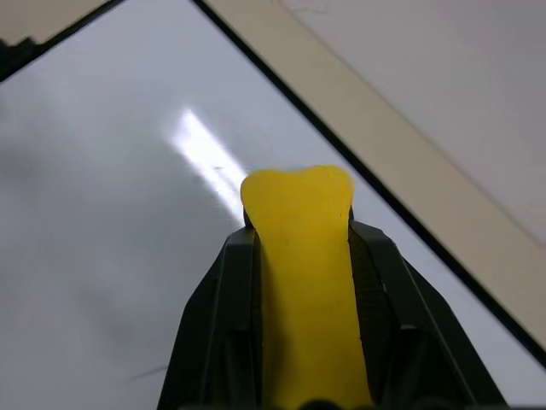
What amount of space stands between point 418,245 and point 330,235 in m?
0.042

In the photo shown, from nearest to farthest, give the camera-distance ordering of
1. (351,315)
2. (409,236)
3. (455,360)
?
(455,360)
(351,315)
(409,236)

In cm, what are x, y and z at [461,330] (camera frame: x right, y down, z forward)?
(3.7, 2.4, 6.3)

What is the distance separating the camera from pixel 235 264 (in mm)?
75

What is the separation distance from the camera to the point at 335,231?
0.311ft

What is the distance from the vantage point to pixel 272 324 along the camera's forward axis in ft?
0.273

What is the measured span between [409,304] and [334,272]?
0.026m

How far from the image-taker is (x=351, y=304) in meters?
0.086

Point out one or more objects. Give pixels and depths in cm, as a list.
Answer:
- eraser (304, 272): 8.9 cm

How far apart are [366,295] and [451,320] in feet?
0.061

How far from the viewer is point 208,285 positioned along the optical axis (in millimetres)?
72

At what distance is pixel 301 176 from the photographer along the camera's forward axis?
0.106 metres

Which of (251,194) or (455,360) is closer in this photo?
(455,360)

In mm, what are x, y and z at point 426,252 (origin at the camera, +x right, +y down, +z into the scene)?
(55, 17, 116)

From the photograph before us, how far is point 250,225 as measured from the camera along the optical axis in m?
0.100

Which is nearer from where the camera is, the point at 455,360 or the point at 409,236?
the point at 455,360

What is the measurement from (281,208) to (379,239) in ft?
0.094

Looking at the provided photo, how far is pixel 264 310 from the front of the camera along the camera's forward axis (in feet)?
0.278
